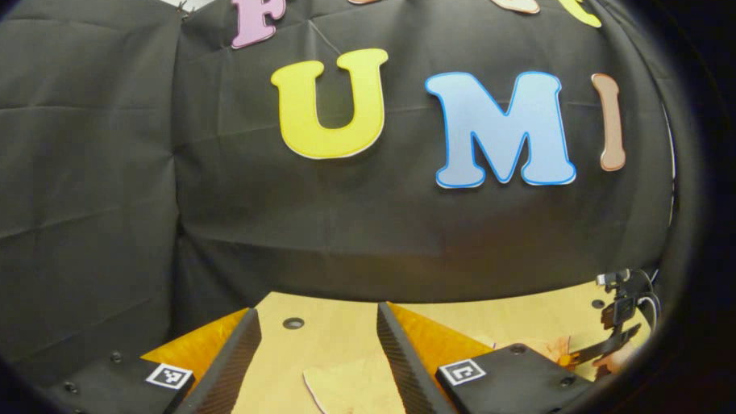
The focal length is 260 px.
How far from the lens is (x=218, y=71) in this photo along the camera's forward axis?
2.805 ft

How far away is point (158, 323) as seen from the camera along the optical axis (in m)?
0.647

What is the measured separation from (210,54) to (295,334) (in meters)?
1.383

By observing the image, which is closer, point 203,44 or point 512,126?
point 512,126

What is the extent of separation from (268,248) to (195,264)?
0.383 m

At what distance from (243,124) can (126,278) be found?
78.3 cm

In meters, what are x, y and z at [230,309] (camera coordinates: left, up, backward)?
(0.519, -0.476, -0.841)

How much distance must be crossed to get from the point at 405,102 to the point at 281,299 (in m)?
0.776

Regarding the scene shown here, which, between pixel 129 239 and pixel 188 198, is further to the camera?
pixel 188 198

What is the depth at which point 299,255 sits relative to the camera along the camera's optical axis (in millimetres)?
752

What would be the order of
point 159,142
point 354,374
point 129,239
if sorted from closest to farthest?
point 354,374, point 129,239, point 159,142

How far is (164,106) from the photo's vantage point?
0.830 metres

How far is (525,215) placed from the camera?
652 millimetres

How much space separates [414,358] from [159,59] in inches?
61.69

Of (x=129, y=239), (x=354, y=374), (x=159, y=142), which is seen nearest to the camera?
(x=354, y=374)

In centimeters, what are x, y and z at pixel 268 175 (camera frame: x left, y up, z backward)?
(31.4, 11.2, -76.4)

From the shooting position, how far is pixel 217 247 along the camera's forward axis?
0.800m

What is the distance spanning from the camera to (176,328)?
2.389 feet

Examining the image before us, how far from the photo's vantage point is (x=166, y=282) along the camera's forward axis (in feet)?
2.402

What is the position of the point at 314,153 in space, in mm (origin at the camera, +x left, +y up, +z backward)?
(153, 177, -728)

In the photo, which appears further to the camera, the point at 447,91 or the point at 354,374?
the point at 447,91

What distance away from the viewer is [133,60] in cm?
62.4

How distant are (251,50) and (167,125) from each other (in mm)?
550
